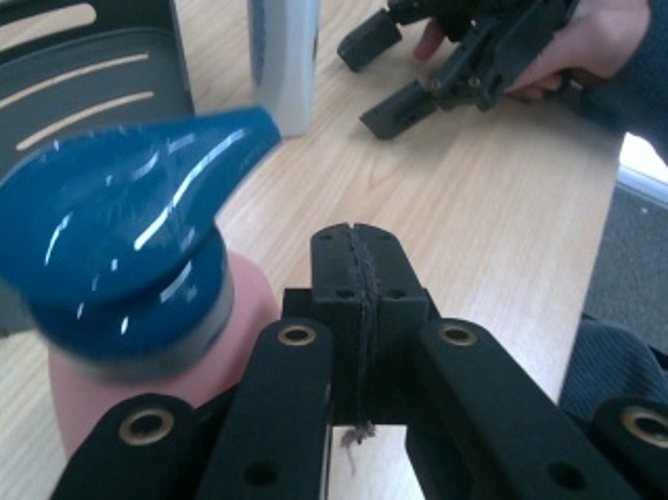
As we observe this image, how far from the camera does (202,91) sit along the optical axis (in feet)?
0.965

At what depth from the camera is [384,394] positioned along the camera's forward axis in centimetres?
8.5

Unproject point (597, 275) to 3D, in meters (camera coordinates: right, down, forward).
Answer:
(0.547, 0.052, 0.974)

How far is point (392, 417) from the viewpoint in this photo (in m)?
0.086

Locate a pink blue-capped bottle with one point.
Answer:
(124, 258)

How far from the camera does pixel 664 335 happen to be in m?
0.920

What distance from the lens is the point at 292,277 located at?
22.8 centimetres

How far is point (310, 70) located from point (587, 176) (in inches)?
7.18

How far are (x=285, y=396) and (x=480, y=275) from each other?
0.651 ft

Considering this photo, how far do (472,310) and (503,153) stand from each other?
4.56 inches

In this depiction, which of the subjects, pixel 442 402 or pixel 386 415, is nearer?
pixel 442 402

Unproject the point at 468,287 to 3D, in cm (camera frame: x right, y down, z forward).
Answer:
(6.8, 1.9, 23.6)

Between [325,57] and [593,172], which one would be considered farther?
[325,57]

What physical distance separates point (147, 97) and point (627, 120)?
0.306 meters

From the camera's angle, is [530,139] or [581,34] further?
[530,139]

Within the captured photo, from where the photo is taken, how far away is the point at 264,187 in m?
0.257

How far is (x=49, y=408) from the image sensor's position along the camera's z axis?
0.182 metres

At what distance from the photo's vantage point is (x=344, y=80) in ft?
1.030
